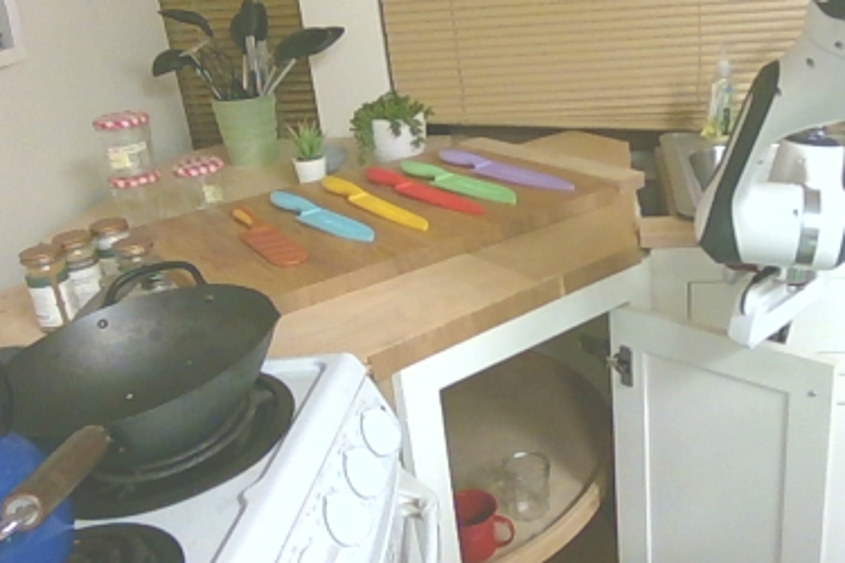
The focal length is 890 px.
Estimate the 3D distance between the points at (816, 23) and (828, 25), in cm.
1.3
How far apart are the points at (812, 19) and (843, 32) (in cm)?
3.4
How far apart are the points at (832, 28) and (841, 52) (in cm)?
2.4
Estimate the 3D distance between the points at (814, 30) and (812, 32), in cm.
0.4
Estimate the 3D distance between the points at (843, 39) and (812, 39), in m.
0.033
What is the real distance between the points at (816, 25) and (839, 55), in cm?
3.3
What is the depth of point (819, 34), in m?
0.796
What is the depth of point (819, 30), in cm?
79.4
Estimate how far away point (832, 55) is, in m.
0.797
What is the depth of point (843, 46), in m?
0.785
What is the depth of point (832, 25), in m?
0.781
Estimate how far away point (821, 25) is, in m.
0.790
